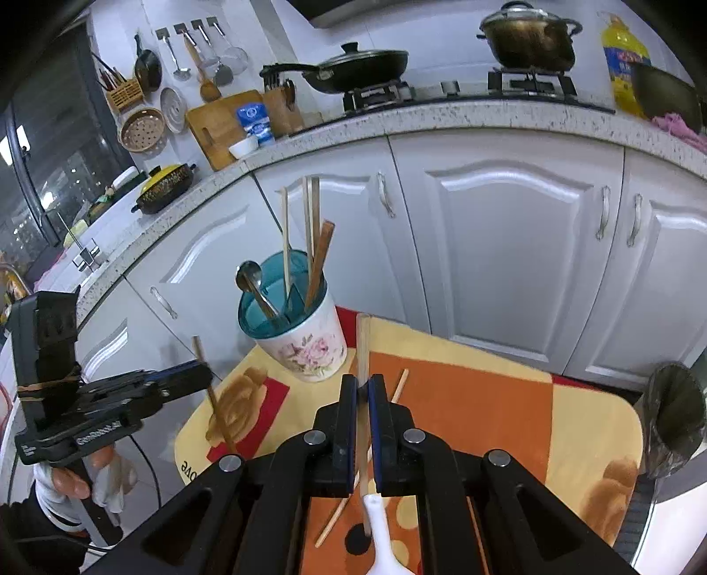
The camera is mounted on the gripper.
Report the depth value at the spot at [316, 470]. Report lengths in millimetres.
71 millimeters.
For the white spoon at [380, 531] and the metal spoon at [252, 278], which is farther from the camera?
The metal spoon is the more distant one.
Work out which of the spot at [155, 428] and the spot at [489, 207] is closer to the camera.
It's the spot at [489, 207].
